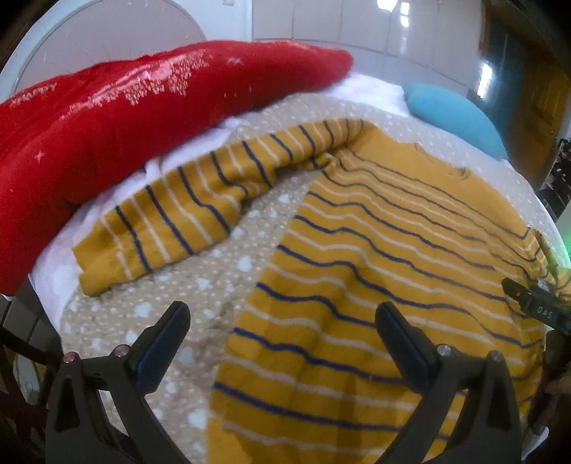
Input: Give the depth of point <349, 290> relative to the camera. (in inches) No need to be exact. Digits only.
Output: 7
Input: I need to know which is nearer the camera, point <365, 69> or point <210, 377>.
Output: point <210, 377>
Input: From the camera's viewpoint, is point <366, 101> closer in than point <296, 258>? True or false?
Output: false
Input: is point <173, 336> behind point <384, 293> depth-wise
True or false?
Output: false
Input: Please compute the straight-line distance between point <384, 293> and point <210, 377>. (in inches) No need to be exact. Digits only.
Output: 6
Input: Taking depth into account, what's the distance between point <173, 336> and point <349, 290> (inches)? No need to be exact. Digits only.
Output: 5
